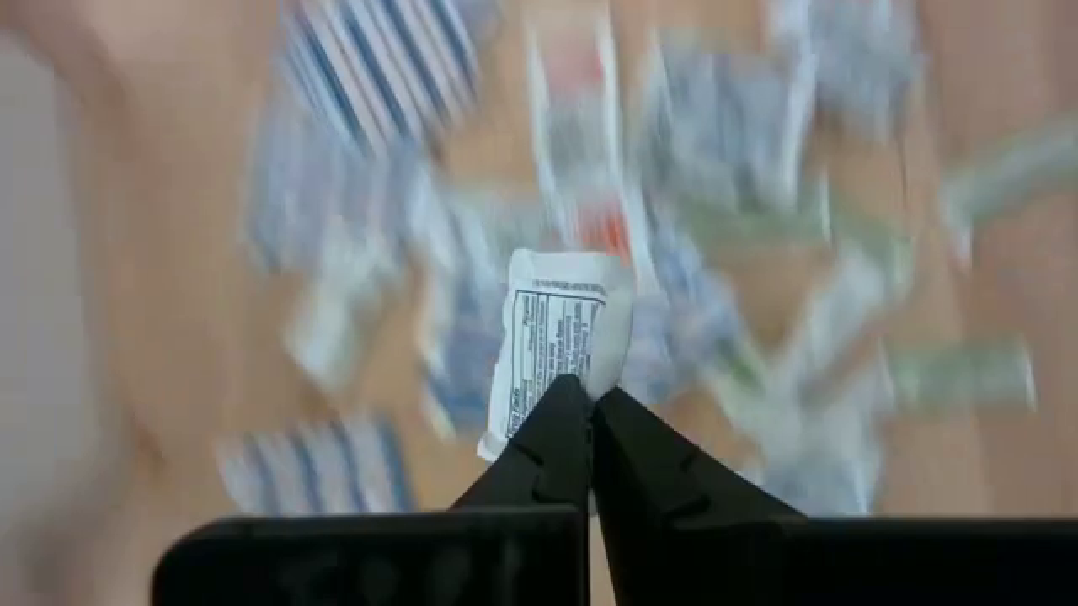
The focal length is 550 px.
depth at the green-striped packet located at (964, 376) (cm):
19.7
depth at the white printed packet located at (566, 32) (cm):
20.6
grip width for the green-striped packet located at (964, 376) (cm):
2.3
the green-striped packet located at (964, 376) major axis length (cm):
5.2
